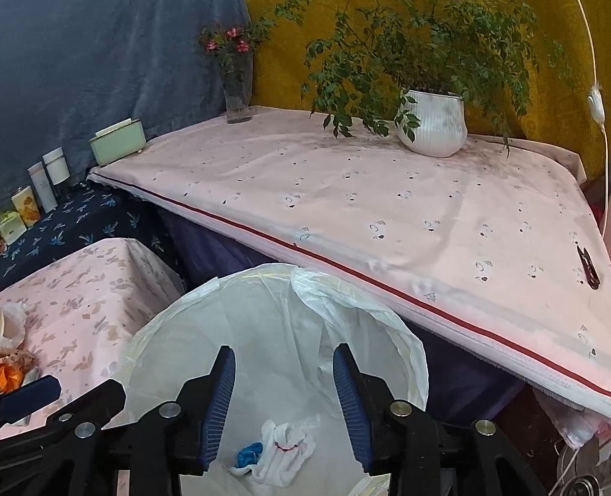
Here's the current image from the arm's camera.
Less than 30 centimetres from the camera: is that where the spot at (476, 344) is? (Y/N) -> Y
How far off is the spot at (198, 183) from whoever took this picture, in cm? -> 46.1 centimetres
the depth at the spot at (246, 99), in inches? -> 40.8 inches
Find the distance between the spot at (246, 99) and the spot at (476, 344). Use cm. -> 112.3 centimetres
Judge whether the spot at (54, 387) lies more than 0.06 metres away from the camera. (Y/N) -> Y
